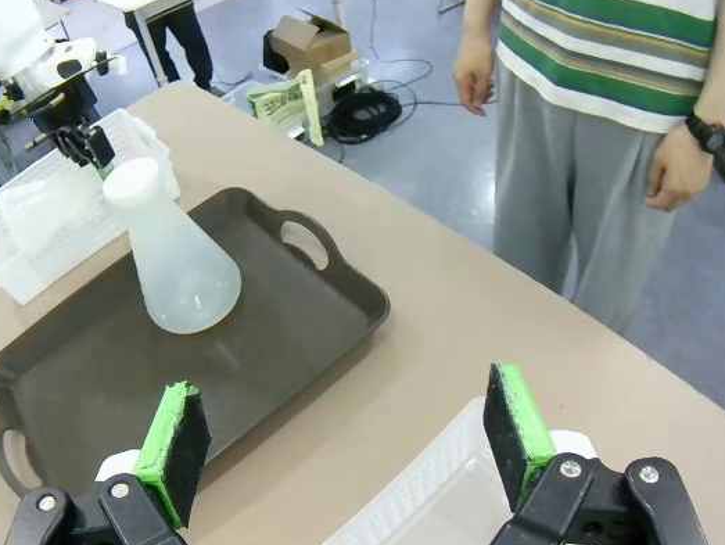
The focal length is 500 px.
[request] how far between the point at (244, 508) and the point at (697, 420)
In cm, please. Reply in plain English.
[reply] My estimate is 39.3 centimeters.
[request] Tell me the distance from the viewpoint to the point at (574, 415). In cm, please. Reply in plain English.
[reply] 38.5 centimeters or so.
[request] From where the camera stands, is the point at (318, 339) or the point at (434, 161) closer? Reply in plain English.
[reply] The point at (318, 339), by the look of it.
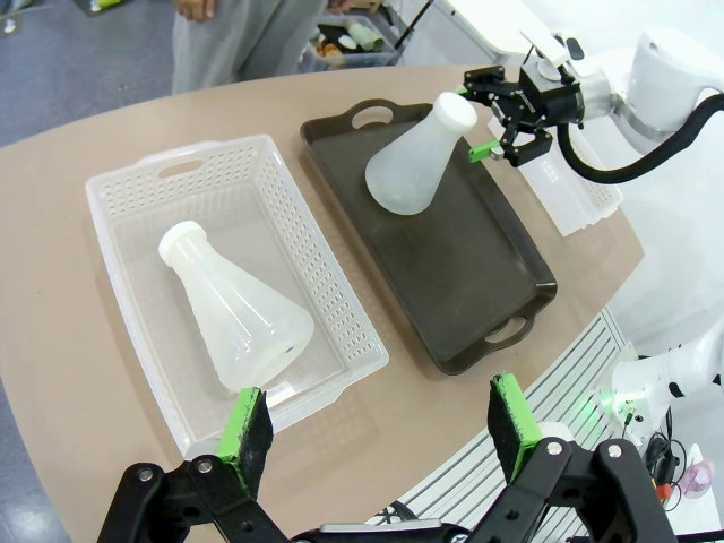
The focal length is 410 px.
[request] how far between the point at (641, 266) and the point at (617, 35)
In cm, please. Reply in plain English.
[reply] My estimate is 92.9 centimeters.
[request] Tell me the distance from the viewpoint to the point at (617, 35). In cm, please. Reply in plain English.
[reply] 115.7 centimeters or so.
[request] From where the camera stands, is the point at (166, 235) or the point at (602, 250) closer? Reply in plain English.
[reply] The point at (166, 235), by the look of it.
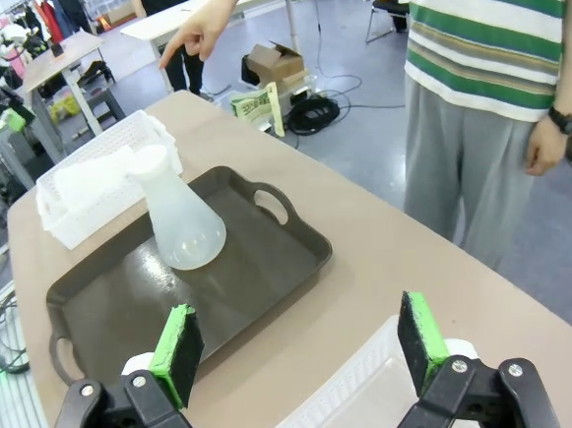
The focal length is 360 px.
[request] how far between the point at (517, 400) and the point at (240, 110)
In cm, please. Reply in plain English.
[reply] My estimate is 200.3 centimeters.
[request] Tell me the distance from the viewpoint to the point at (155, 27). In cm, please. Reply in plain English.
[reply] 173.7 centimeters or so.
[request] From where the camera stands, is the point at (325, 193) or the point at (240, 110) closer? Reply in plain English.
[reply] The point at (325, 193), by the look of it.
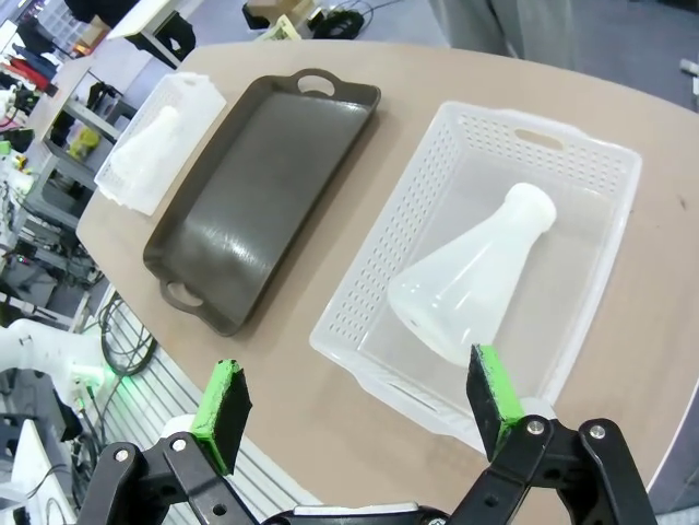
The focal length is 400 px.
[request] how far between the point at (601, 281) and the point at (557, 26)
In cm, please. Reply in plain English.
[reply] My estimate is 81.1 centimeters.
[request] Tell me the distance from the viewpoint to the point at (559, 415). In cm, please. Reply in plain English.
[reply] 31.1 centimeters or so.
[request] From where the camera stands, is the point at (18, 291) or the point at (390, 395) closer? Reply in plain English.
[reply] The point at (390, 395), by the look of it.
